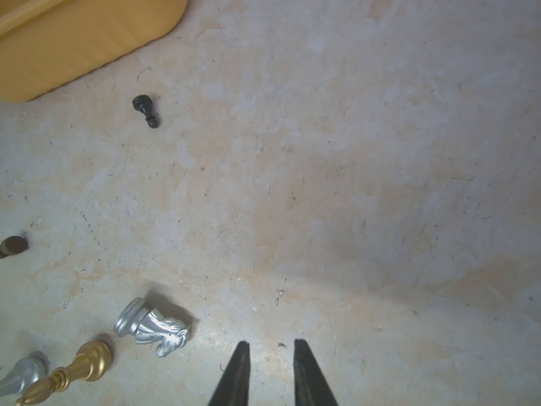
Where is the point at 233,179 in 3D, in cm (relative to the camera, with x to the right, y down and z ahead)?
(-3.0, -1.7, 18.7)

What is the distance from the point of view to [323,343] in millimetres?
164

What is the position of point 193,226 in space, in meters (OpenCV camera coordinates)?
(-0.063, 0.019, 0.189)

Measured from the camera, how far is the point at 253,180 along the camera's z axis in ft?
0.603

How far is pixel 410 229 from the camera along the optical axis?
0.528 ft

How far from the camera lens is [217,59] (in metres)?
0.199

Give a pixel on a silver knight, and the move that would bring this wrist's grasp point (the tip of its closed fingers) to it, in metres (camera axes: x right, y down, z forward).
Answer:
(152, 326), offset (-0.091, 0.033, 0.077)

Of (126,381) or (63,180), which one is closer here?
(126,381)

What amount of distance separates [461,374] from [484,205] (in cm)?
10.8

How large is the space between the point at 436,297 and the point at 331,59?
0.594 feet

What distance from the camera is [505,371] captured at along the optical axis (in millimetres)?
143

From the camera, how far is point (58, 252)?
20.9cm

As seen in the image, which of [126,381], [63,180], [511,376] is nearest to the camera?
[511,376]

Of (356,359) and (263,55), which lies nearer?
(356,359)

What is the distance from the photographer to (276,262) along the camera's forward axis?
0.175 metres

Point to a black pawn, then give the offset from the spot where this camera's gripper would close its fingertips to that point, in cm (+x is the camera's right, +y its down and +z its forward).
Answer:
[144,110], offset (-10.8, -12.7, 10.4)

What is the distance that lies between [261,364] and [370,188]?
0.149 m

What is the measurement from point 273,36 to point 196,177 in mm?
126

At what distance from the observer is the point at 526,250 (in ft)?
0.485
